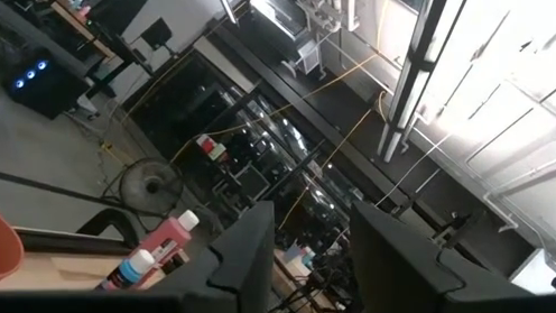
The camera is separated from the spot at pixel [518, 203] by 13.7 feet.
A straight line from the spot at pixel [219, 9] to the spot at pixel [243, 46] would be 2.1 feet long.
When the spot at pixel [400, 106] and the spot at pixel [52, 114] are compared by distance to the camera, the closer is the spot at pixel [400, 106].
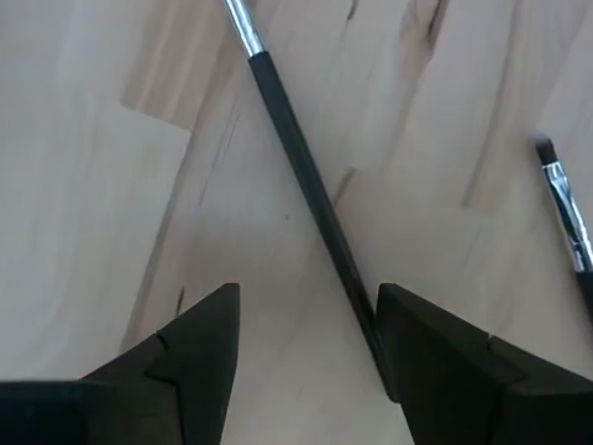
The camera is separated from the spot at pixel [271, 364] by 0.4 feet.
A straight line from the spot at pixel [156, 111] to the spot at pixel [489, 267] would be 0.3 feet long.
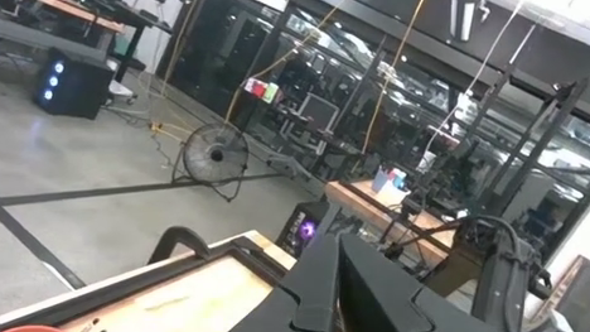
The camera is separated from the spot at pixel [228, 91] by 16.6 feet.
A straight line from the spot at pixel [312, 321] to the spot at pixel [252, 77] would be 16.1 feet long.
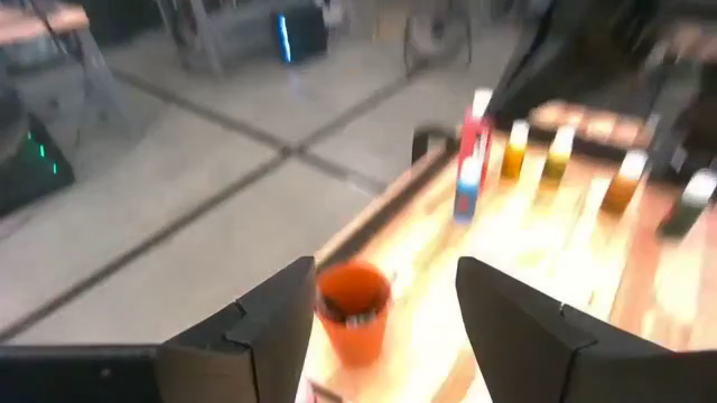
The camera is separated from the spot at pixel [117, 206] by 6.9 feet.
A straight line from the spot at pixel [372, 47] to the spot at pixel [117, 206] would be 9.8 feet long.
